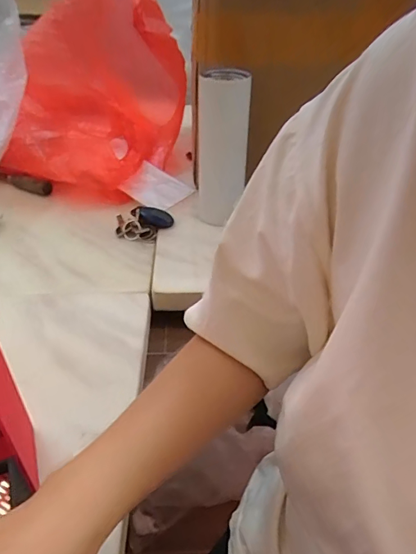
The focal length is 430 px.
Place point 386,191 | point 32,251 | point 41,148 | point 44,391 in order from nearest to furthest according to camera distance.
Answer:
point 386,191, point 44,391, point 32,251, point 41,148

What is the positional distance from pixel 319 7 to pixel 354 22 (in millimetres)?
49

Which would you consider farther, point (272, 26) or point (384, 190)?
point (272, 26)

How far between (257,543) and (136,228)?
422 millimetres

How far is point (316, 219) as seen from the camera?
239mm

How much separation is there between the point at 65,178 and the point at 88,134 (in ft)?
0.475

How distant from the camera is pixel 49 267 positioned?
59.0 cm

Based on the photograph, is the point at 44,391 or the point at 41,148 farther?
the point at 41,148

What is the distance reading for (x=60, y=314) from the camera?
1.682ft

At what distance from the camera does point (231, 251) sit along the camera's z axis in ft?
0.959

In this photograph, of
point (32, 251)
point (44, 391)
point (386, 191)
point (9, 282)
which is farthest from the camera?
point (32, 251)

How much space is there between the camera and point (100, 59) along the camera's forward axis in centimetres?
93.4

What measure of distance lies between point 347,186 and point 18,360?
0.369 m

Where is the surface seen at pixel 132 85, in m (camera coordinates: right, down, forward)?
(-0.182, -0.462, 1.041)

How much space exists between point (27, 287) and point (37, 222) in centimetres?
16.0

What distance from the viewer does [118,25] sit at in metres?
0.925

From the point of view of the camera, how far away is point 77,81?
874 millimetres

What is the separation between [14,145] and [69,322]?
373 millimetres

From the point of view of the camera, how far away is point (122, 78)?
1011mm

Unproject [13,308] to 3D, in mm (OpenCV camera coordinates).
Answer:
(-231, 38, 513)

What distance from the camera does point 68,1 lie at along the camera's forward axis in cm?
77.4

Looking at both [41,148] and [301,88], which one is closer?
[301,88]

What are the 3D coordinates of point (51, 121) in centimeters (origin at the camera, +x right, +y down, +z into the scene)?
(-30.1, -30.0, 83.2)
